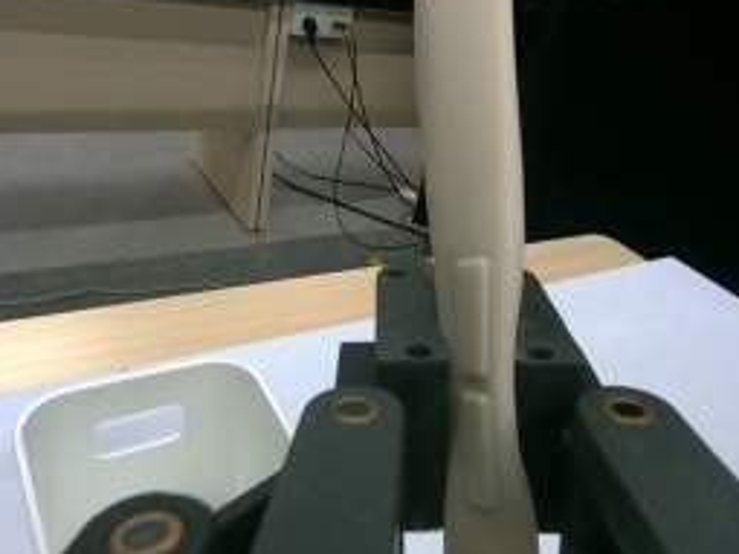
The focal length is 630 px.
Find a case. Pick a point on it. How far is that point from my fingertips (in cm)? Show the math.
Where the fingertips would meet: at (451, 307), depth ≈ 11.4 cm
Case: at (470, 210), depth ≈ 8.1 cm
Forward = object depth - fingertip depth = 8.1 - 11.4 = -3.3 cm
Right of the fingertips ≈ 0.0 cm
Down from the fingertips ≈ -1.5 cm
Straight-line distance = √(forward² + right² + down²) = √((-3.3)² + 0.0² + (-1.5)²) = 3.6 cm
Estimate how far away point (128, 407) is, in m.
0.268
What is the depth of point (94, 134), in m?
2.220
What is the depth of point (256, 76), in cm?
161.2
